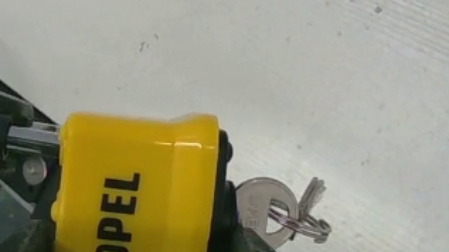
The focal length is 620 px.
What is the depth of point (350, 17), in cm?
45.2
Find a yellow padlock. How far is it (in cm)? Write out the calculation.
Pixel: (133, 218)
Opposite edges: (53, 206), (211, 223)
Apparent size = √((211 − 53)² + (223 − 206)²) = 159 px
Real size ≈ 3.4 cm
Distance = focal length × real size ÷ apparent size = 620 × 3.4 ÷ 159 = 13.3 cm
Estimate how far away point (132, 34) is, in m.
0.553
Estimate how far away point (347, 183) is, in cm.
45.4
